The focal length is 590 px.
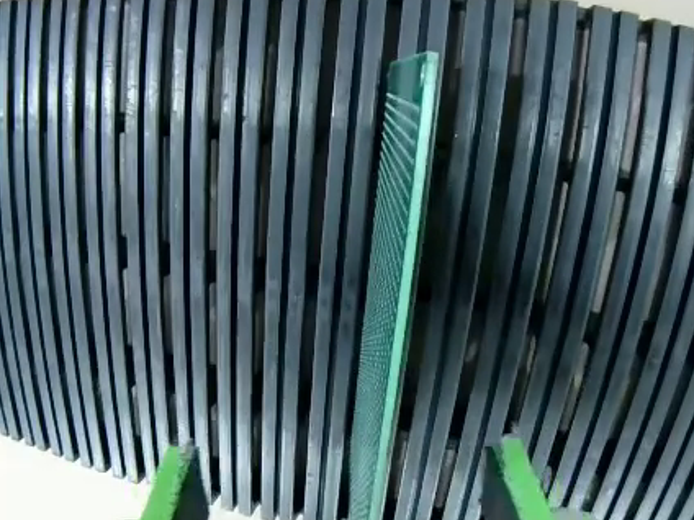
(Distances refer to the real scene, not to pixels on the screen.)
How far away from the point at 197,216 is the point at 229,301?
2.8cm

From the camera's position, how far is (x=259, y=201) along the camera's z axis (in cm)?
17.1

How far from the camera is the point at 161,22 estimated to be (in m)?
0.16

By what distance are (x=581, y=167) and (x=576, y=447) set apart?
0.09 metres

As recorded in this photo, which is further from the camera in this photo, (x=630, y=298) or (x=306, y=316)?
(x=306, y=316)

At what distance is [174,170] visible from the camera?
171mm

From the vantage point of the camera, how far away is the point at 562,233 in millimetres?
150

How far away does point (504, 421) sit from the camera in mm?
169

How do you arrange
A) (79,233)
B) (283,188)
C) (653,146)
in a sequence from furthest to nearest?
(79,233)
(283,188)
(653,146)

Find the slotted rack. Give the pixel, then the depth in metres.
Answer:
(71, 224), 0.183 metres

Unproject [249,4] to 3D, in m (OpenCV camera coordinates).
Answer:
(-0.027, -0.072, 0.154)

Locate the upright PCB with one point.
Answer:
(400, 259)

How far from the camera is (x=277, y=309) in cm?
17.5

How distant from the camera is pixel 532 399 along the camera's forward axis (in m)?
0.17

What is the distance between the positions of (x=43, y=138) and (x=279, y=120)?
0.09 m

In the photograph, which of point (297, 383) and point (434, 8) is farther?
point (297, 383)

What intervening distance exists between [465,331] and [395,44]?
0.08m

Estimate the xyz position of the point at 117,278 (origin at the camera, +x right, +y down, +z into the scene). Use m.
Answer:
(-0.076, 0.006, 0.186)

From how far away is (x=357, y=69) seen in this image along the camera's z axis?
0.15m
